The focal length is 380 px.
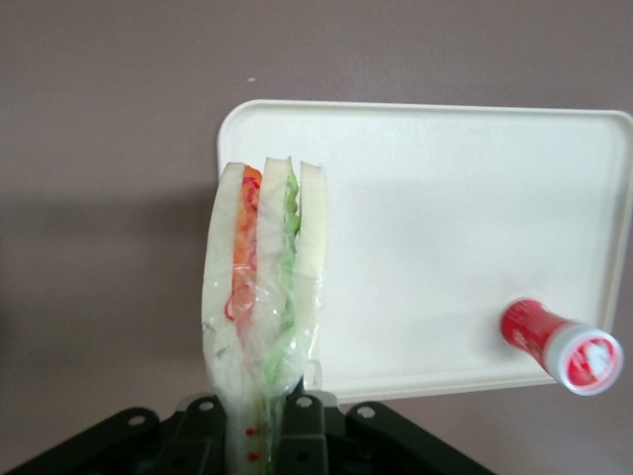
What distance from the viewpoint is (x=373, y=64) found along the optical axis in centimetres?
31.6

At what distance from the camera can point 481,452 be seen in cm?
41.2

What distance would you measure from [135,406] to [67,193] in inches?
7.63

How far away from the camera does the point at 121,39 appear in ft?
0.934

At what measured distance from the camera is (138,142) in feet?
0.986

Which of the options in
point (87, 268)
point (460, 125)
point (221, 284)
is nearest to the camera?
point (221, 284)

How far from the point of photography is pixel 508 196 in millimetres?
357

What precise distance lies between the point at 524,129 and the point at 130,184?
1.133 ft

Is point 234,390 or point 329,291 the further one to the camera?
point 329,291

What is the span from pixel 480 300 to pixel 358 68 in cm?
24.3

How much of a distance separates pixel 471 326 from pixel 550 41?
10.56 inches

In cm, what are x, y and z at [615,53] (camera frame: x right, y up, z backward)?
(26.7, 17.0, -34.5)

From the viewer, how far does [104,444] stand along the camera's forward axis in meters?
0.096

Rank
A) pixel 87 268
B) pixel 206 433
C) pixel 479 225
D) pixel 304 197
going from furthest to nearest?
pixel 479 225
pixel 87 268
pixel 304 197
pixel 206 433

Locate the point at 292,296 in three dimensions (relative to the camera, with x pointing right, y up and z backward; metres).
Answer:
(-0.009, -0.018, -0.130)

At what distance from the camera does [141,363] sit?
0.337 meters

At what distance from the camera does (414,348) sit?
373mm

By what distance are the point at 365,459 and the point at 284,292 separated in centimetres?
5.5

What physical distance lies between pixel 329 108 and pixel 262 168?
7.5 centimetres

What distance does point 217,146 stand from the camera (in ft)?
1.017

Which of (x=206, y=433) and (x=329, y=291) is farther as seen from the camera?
(x=329, y=291)

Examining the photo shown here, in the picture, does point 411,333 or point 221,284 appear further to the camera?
point 411,333

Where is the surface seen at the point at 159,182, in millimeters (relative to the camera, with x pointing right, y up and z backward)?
(-129, 48, -309)
